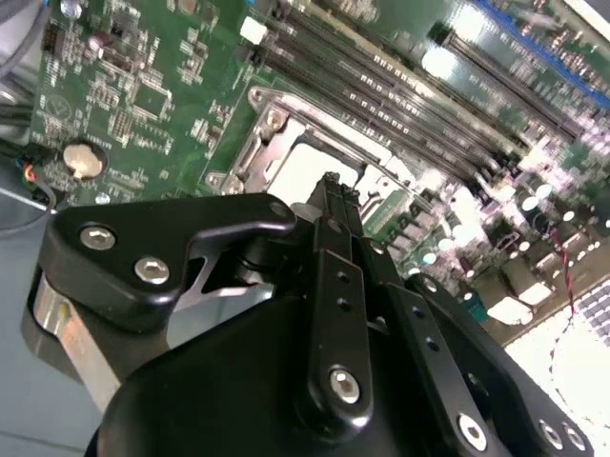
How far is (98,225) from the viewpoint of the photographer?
7.6 centimetres

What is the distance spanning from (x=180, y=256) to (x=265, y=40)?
4.63 inches

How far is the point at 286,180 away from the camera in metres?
0.205

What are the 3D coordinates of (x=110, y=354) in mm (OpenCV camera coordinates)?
(-34, 22, 65)

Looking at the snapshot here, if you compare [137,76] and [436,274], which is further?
[436,274]

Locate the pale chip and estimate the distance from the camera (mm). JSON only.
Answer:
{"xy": [307, 170], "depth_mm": 201}

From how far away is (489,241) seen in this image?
23.9cm

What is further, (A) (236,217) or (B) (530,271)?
(B) (530,271)

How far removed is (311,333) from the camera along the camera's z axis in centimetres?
7.1

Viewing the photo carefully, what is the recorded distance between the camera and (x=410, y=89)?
0.180m

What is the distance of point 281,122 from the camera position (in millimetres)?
188

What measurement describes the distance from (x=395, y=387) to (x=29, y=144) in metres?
0.219

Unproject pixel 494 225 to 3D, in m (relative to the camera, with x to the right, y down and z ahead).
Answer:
(0.117, -0.001, 0.231)

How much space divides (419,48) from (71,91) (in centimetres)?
16.9

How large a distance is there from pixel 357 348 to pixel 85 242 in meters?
0.055

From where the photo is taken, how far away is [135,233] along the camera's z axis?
0.257 ft

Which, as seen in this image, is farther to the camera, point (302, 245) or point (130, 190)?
point (130, 190)

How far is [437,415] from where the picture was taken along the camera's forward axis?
64 millimetres
